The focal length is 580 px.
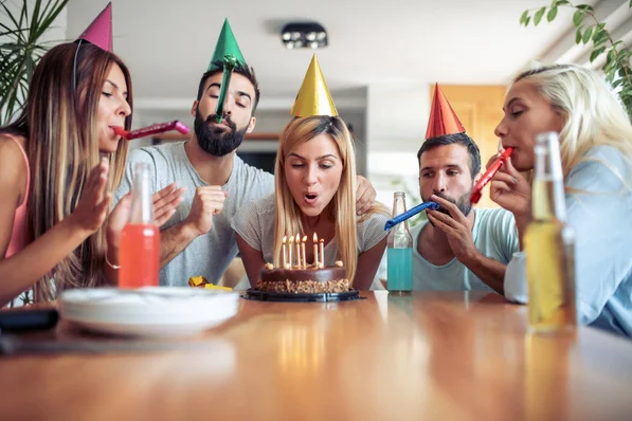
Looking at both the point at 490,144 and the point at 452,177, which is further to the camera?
the point at 490,144

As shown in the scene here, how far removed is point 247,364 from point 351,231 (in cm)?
135

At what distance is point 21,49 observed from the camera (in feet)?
8.22

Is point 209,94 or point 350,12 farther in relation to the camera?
point 350,12

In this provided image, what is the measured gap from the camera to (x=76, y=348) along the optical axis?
0.65 meters

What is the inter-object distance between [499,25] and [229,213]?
3070 mm

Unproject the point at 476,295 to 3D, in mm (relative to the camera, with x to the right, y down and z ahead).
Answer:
(414, 219, 1493)

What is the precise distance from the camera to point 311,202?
6.44 ft

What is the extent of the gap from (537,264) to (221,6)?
3775mm

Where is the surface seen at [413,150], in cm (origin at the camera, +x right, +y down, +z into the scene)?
(103, -63, 613)

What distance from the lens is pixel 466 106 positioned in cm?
601

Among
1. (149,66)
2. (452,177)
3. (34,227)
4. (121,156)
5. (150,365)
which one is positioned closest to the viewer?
(150,365)

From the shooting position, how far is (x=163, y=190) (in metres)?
1.48

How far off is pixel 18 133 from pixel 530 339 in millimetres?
1331

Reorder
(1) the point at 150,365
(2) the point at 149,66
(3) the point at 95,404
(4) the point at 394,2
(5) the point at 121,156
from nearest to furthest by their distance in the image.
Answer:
(3) the point at 95,404 < (1) the point at 150,365 < (5) the point at 121,156 < (4) the point at 394,2 < (2) the point at 149,66

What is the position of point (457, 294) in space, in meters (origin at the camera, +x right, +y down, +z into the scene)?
(0.38, 0.22, 1.54)

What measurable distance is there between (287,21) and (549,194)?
13.0 feet

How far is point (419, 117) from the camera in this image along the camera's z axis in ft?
20.0

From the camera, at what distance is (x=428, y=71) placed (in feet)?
18.5

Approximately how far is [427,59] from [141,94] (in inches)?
131

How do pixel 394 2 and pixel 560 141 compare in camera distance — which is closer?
pixel 560 141

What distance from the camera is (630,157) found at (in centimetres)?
139

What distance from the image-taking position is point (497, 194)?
153 centimetres
